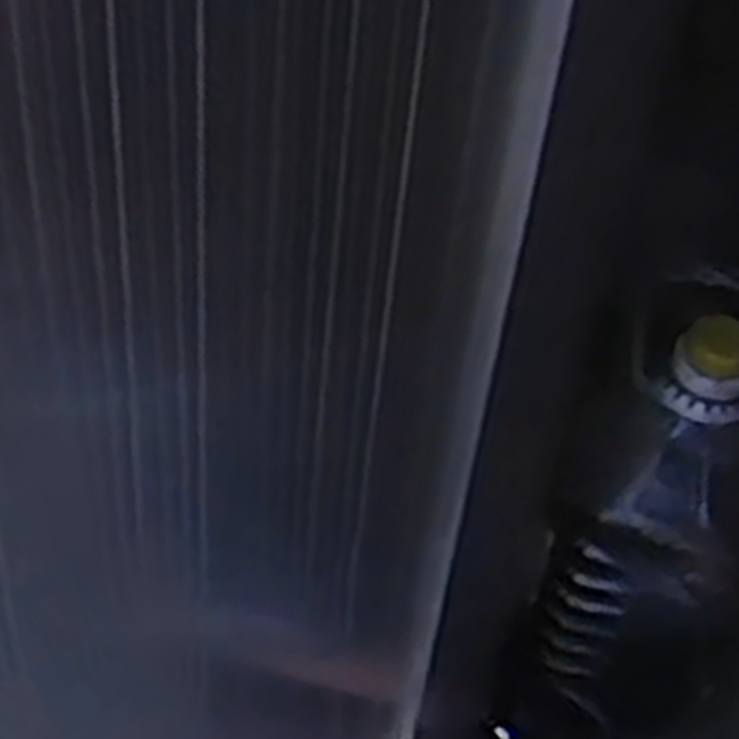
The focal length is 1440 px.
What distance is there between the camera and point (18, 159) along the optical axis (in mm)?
633

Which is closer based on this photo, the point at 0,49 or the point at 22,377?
the point at 0,49

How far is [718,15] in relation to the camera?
1.083 meters

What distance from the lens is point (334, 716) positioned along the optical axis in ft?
2.974

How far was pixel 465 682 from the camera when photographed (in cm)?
93.8

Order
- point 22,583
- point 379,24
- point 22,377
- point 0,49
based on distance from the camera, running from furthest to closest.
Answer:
1. point 22,583
2. point 22,377
3. point 0,49
4. point 379,24

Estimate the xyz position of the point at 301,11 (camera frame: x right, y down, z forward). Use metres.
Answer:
(-0.021, -0.110, 0.437)

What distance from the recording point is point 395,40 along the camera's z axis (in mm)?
470

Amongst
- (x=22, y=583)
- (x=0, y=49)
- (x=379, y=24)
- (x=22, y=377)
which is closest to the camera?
(x=379, y=24)

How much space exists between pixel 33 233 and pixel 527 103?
0.266 m

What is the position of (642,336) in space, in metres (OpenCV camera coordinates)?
(0.159, -0.020, 0.858)

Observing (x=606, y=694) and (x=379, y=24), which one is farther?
(x=606, y=694)

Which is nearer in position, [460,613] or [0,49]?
[0,49]

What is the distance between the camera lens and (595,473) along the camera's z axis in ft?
2.908

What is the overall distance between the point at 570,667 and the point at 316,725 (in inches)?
6.79

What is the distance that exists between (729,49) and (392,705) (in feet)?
1.844

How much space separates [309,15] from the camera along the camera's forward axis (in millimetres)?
440

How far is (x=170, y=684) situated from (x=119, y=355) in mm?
225

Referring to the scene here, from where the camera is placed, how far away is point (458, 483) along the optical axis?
71.0 cm

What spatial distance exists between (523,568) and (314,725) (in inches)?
6.37

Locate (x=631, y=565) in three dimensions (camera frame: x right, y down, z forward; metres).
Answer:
(0.154, 0.115, 0.875)

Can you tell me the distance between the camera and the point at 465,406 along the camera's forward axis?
661 millimetres

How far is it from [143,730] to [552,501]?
0.282 metres
